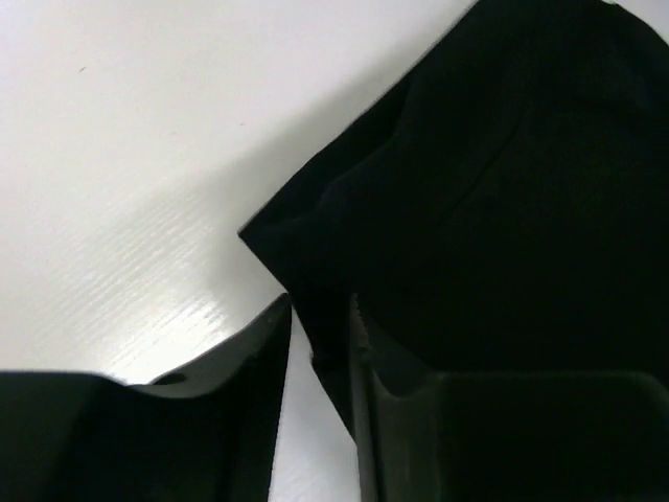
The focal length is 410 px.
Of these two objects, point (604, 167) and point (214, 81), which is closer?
point (214, 81)

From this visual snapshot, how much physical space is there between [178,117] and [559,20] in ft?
0.734

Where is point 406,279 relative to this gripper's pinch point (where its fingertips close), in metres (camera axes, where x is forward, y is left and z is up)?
(0.083, -0.046, 0.003)

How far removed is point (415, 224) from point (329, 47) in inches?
4.40

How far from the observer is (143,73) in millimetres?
218

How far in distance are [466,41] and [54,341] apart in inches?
11.03

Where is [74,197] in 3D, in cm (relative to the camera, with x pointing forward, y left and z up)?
(21.5, 13.7, 3.1)

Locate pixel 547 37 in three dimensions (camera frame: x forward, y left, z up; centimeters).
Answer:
(23.4, -12.3, 12.5)

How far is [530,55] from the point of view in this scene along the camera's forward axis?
23.3 centimetres

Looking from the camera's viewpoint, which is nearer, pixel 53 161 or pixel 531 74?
pixel 53 161

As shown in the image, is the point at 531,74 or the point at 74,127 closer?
the point at 74,127

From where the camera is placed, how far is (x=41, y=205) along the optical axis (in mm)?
213

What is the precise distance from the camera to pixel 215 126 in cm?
22.5

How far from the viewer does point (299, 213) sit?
0.219 metres

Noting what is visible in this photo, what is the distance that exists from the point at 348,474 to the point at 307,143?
0.635 feet

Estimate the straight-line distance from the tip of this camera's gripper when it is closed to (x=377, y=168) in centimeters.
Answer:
10.2

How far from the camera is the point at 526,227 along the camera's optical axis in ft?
0.789

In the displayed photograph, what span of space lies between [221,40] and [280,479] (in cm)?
24.9

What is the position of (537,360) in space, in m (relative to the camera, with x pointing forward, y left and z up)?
(0.247, -0.123, -0.064)

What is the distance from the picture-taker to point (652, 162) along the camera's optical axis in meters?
0.250

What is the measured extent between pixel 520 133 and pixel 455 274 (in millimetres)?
91

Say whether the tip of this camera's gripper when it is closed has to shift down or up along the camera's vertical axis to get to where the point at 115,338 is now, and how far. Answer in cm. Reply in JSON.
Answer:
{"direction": "down", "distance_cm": 2.8}

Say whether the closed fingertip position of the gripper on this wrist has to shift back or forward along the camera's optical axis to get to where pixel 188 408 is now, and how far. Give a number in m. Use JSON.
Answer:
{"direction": "back", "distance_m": 0.101}

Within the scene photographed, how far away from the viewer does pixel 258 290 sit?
0.230 meters

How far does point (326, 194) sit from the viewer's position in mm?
219
